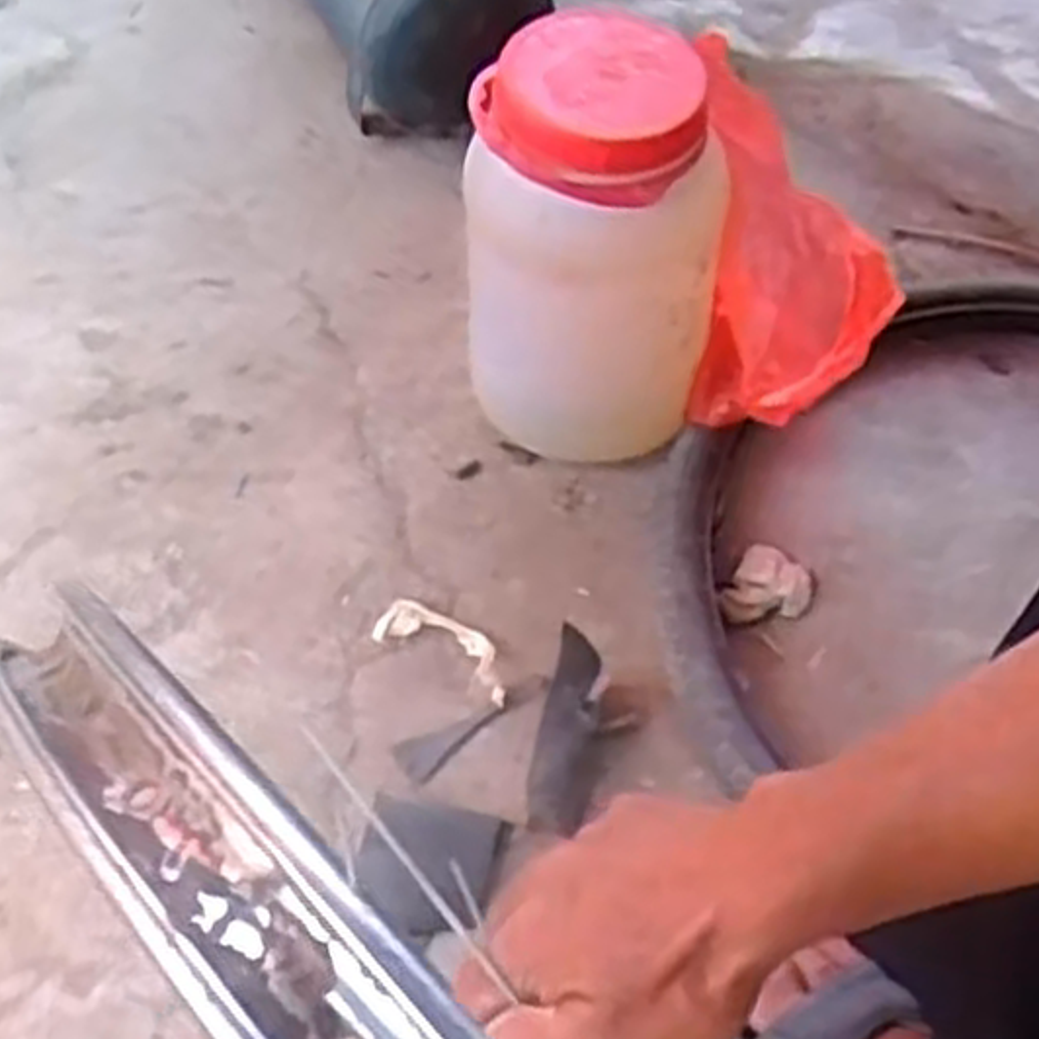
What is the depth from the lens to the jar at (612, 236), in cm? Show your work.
Opposite edges: (595, 9), (595, 463)
True span across the view ≈ 30.5 cm
Span in the image = 463 - 9 = 454 px
Focal length ≈ 1410 px
Distance = focal length * true span / span in the image = 1410 * 30.5 / 454 = 94.7 cm
